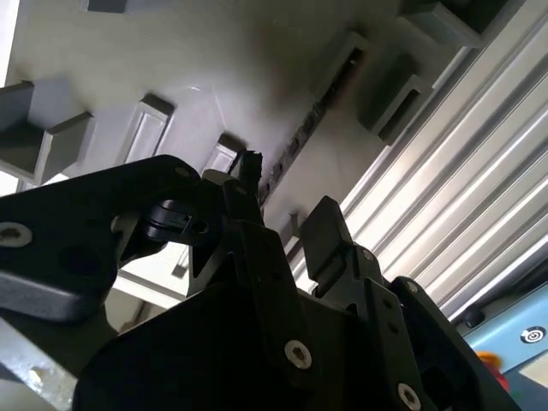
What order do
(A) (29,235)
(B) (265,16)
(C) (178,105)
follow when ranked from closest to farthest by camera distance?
(A) (29,235) → (B) (265,16) → (C) (178,105)

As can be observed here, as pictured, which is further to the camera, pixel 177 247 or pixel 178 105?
pixel 177 247

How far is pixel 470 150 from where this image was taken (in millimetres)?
214

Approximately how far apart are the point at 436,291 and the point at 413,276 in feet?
0.09

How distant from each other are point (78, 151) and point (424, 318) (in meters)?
0.20

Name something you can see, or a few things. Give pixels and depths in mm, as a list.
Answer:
- ram [300, 128]: 197 mm

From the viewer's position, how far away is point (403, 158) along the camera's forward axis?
217 mm

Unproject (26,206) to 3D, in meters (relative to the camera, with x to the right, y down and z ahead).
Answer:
(-0.051, 0.000, 0.069)

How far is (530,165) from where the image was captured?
21.9 cm

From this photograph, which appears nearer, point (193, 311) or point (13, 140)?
point (193, 311)

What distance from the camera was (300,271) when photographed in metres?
0.26

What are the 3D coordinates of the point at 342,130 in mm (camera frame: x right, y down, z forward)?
(41, -44, 200)

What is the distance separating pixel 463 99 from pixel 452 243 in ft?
0.35

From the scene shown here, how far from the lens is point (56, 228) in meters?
0.07

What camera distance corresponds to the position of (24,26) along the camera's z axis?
0.17 metres

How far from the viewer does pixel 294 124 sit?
19.8 cm

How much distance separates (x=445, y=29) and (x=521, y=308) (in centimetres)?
20.6

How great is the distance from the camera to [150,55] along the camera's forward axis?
0.589ft
